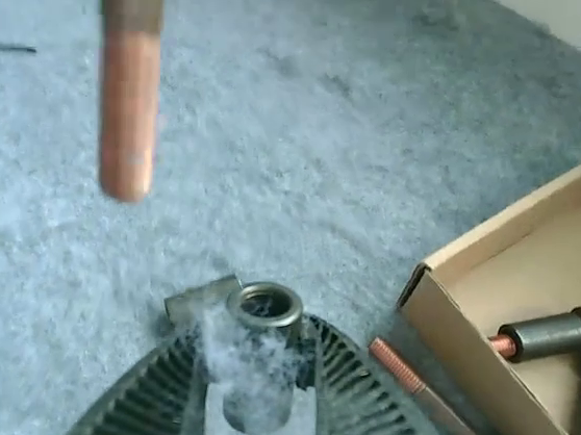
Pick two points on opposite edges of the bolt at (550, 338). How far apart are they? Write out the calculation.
True span ≈ 1.7 cm
Opposite edges: (546, 316), (554, 354)
Span in the image = √((554 - 546)² + (354 - 316)²) = 39 px
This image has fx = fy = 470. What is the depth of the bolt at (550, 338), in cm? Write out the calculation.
Distance = focal length × true span / span in the image = 470 × 1.7 / 39 = 20.5 cm
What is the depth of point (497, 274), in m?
0.24
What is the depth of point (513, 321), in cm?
22.9
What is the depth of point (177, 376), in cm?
9.7
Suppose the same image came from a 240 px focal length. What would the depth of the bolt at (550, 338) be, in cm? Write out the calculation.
Distance = focal length × true span / span in the image = 240 × 1.7 / 39 = 10.5 cm
